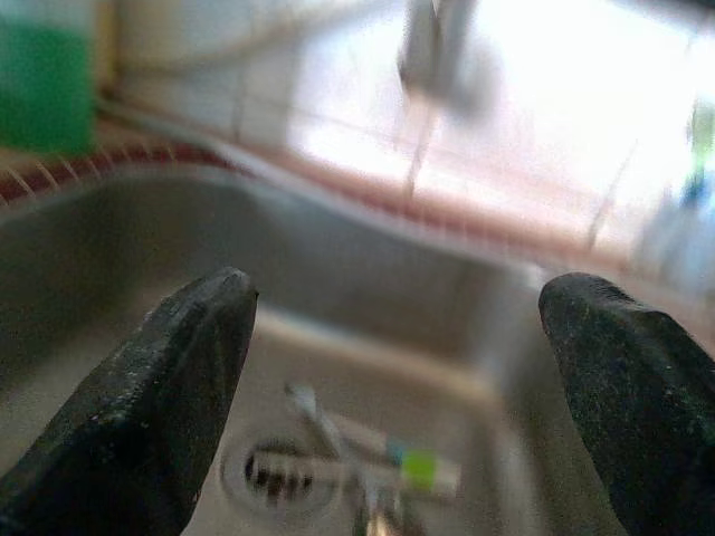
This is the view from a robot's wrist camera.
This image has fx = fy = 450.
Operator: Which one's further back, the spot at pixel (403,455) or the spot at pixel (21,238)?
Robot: The spot at pixel (403,455)
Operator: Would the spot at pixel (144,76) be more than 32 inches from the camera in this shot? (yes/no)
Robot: No
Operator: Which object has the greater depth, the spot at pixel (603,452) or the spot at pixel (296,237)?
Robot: The spot at pixel (296,237)
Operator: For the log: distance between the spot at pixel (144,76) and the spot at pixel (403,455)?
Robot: 16.8 inches
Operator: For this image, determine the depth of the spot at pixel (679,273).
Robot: 13.8 inches
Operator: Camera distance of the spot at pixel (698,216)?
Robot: 13.4 inches
